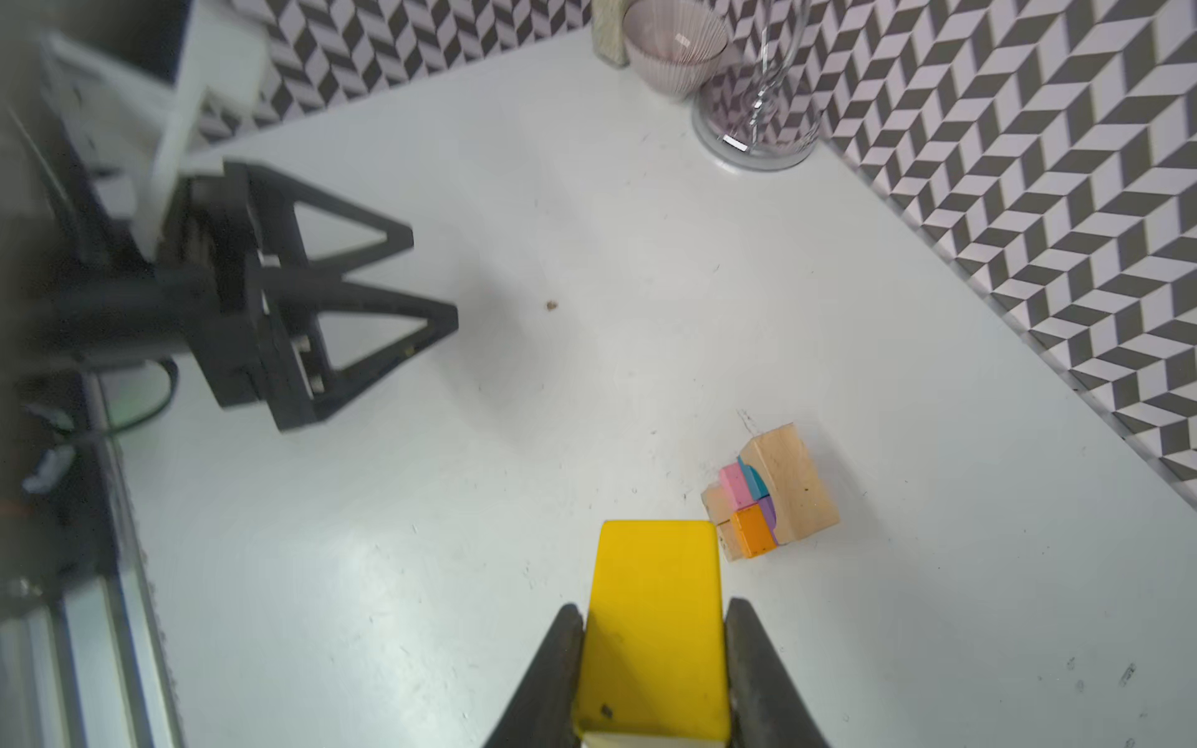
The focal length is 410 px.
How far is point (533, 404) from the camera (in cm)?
34.1
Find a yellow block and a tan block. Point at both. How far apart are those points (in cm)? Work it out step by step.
Yellow block: at (654, 658), depth ≈ 7.7 cm
Tan block: at (775, 453), depth ≈ 25.5 cm
Difference in the image plane ≈ 8.8 cm
Depth difference = 25.5 - 7.7 = 17.8 cm
Straight-line distance = √(difference in the image plane² + depth difference²) = √(8.8² + 17.8²) = 19.9 cm
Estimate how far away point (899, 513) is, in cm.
33.0
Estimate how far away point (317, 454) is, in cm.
31.4
